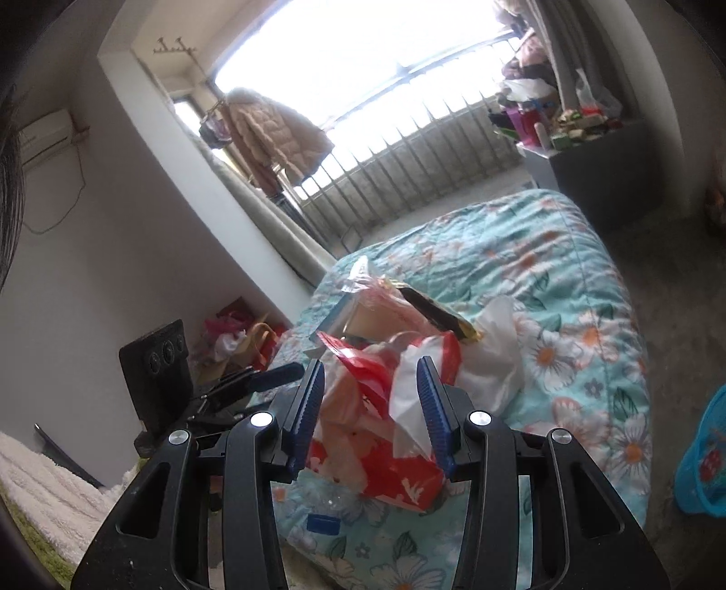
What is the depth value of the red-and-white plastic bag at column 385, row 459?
about 0.2 metres

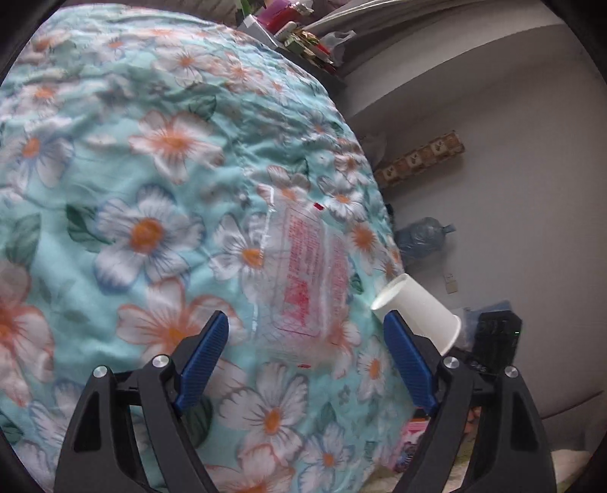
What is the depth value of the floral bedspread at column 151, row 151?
about 0.1 metres

